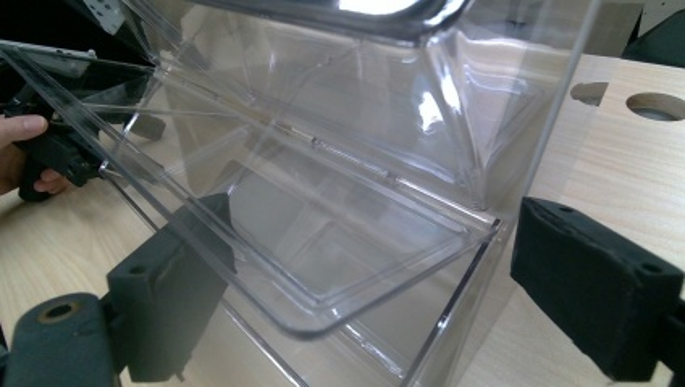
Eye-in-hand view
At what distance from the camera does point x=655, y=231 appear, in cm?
Around 24.4 centimeters.
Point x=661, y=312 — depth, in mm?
It's roughly 64 millimeters from the lens.
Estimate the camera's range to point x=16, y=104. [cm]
Maybe 30.2 centimeters.
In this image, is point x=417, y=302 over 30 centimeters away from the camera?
no
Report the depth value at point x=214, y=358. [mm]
About 228 millimeters.
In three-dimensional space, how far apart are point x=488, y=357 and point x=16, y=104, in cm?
Straight line: 41.8 centimeters.
